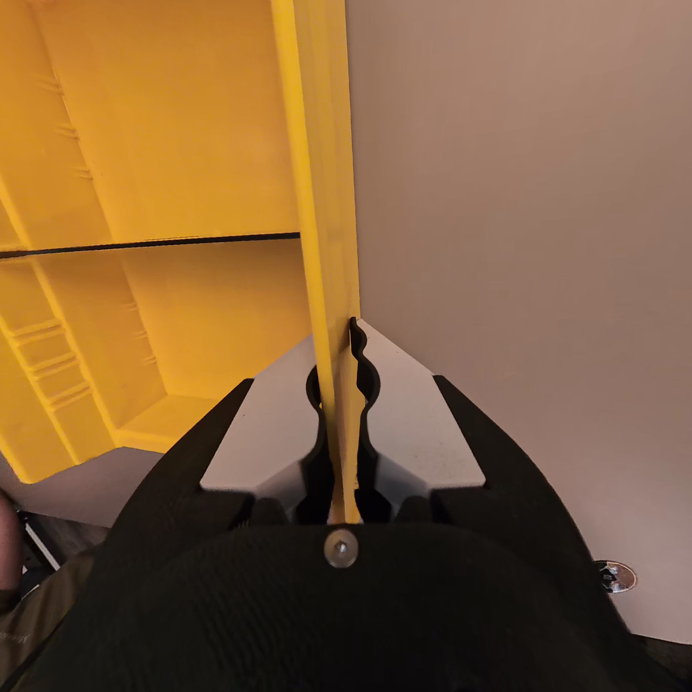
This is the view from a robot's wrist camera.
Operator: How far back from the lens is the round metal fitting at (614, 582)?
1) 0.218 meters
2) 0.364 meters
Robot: 1) 0.218 meters
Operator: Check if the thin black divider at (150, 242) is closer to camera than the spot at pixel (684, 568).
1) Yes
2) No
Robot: 1) Yes
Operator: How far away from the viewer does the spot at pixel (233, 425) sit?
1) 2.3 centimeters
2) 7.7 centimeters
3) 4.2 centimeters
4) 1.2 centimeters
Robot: 2) 7.7 centimeters
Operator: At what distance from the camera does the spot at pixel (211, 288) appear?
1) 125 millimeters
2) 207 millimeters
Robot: 2) 207 millimeters
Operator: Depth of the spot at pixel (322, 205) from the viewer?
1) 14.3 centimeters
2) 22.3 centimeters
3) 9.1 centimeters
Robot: 3) 9.1 centimeters
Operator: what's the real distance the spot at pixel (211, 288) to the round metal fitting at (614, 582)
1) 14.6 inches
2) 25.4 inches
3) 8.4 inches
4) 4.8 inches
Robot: 1) 14.6 inches
